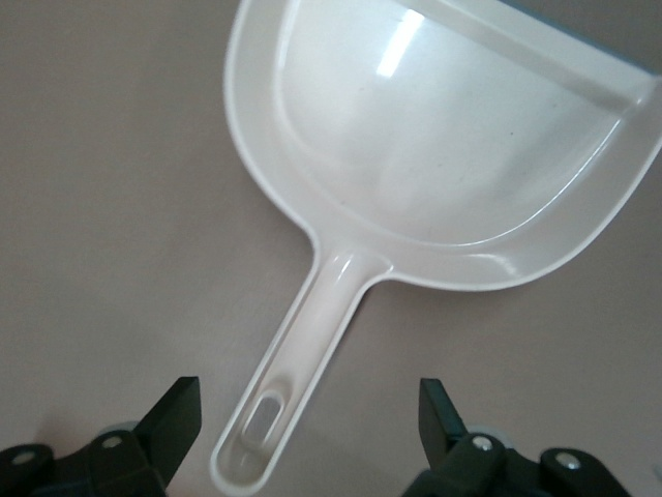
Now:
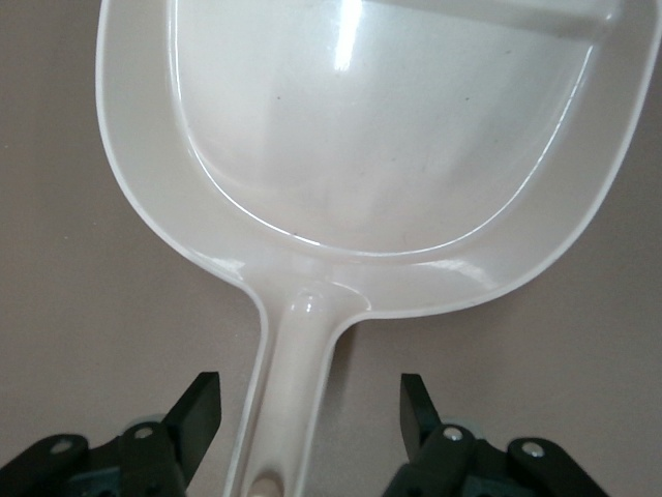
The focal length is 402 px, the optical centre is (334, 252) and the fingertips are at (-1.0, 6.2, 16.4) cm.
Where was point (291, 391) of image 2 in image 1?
[318, 320]
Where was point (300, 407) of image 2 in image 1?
[322, 334]
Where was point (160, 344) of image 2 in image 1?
[202, 263]
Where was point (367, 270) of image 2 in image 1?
[397, 245]
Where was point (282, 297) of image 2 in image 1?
[332, 248]
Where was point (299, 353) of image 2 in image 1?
[329, 293]
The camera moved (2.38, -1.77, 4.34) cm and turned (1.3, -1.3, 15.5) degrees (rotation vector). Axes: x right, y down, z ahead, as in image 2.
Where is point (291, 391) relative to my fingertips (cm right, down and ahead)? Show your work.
In image 1: (318, 320)
Lens distortion: small
With the camera's turn undone = (318, 320) rotated by (-1.3, 1.3, -15.5) degrees = (347, 330)
Shift in y = 330 - 391 = -61 px
Pixels from centre = 330 - 252 = 78 px
Depth = (focal length * move down - pixels from centre * move ahead) / shift = (402 * (-1.77) - 78 * 4.34) / (-61) = (-711.54 - 338.52) / (-61) = -1050.06 / (-61) = 17.2 cm
Right of the camera = (x - centre x) * depth / focal length = (291 - 334) * 17.2 / 402 = -1.8 cm
Down from the camera = (y - centre y) * depth / focal length = (391 - 252) * 17.2 / 402 = 5.9 cm
Offset = (right, down, depth) - fingertips = (-1.8, 5.9, 17.2) - (-1.0, 6.2, 16.4) = (-0.8, -0.3, 0.8) cm
If I closed now, would that point be between the fingertips? maybe
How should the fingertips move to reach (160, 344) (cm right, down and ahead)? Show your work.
In image 1: (202, 263)
Lens distortion: small
With the camera's turn undone = (202, 263) rotated by (-1.3, 1.3, -15.5) degrees = (221, 305)
Shift in x = 221 - 160 = 61 px
Pixels from centre = 221 - 334 = -113 px
Depth = (focal length * move right - pixels from centre * move ahead) / shift = (402 * 2.38 - (-113) * 4.34) / 61 = (956.76 - (-490.42)) / 61 = 1447.18 / 61 = 23.7 cm
Right of the camera = (x - centre x) * depth / focal length = (160 - 334) * 23.7 / 402 = -10.3 cm
Down from the camera = (y - centre y) * depth / focal length = (344 - 252) * 23.7 / 402 = 5.4 cm
Offset = (right, down, depth) - fingertips = (-10.3, 5.4, 23.7) - (-1.0, 6.2, 16.4) = (-9.3, -0.8, 7.3) cm
If I closed now, would that point be between the fingertips? no
